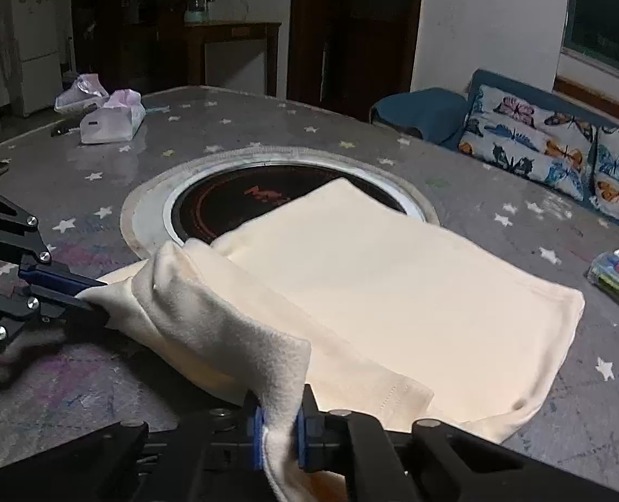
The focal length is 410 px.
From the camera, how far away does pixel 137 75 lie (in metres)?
2.93

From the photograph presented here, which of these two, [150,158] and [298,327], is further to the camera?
[150,158]

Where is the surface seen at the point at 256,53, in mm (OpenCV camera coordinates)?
(-339, -1372, 2554)

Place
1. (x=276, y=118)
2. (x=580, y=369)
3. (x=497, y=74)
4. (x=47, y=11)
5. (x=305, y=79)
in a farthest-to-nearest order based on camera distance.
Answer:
(x=47, y=11), (x=305, y=79), (x=497, y=74), (x=276, y=118), (x=580, y=369)

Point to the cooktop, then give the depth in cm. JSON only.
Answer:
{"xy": [234, 197], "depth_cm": 42.0}

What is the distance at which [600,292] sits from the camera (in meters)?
0.33

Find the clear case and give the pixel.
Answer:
[617,282]

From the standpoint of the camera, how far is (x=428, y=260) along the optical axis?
33.7 centimetres

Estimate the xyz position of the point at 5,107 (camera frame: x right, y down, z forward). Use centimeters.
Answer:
(-314.5, -165.2, 322.3)

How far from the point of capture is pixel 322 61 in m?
2.65

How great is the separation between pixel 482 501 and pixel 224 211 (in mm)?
369

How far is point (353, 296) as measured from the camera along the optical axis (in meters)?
0.29

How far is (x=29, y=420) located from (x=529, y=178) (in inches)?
69.14

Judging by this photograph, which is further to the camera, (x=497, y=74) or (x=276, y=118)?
(x=497, y=74)

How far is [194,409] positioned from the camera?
0.20m

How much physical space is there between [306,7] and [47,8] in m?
2.78

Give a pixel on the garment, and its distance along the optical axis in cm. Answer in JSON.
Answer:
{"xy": [415, 290], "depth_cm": 30.2}

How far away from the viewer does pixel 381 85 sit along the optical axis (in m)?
2.45

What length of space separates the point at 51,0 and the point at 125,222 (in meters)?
4.32

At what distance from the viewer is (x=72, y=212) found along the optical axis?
1.218 ft
